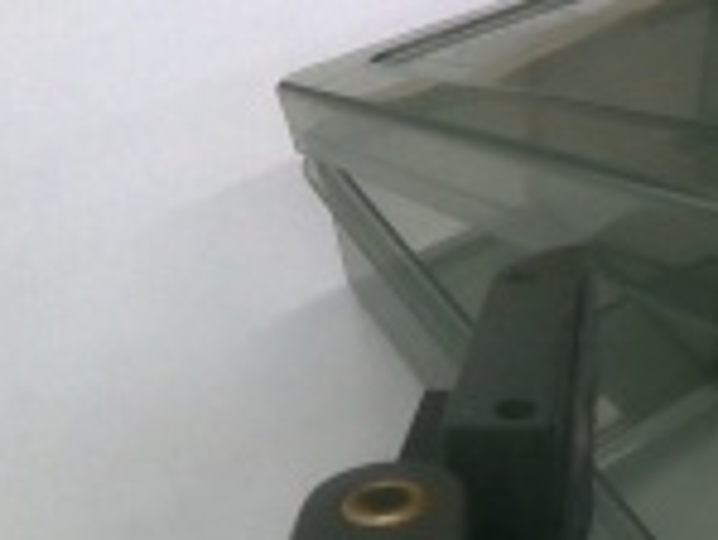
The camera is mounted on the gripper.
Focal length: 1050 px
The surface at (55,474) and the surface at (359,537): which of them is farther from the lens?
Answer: I think the surface at (55,474).
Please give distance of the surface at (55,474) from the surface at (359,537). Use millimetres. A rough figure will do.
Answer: I get 146 millimeters.
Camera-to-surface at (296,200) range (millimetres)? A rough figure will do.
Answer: I'd say 243 millimeters.
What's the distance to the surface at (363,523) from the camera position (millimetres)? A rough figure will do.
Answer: About 67 millimeters.
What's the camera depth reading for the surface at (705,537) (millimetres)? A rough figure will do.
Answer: It's about 171 millimeters away.
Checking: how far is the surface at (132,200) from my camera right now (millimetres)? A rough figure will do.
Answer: It's 249 millimeters away.
